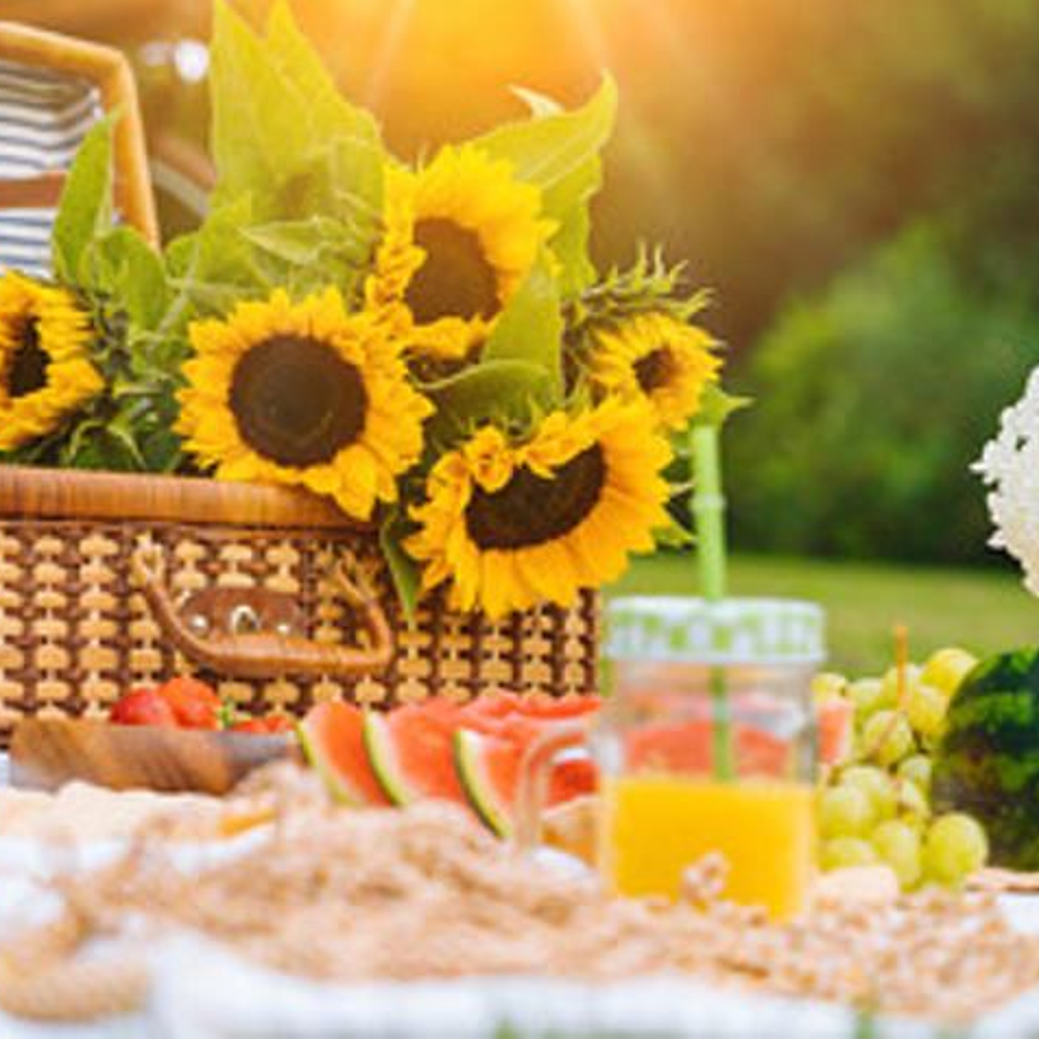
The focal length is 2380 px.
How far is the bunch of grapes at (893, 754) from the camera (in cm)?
231.2
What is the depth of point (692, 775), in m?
1.927
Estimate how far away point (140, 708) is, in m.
2.561
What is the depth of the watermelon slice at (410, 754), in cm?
233.2
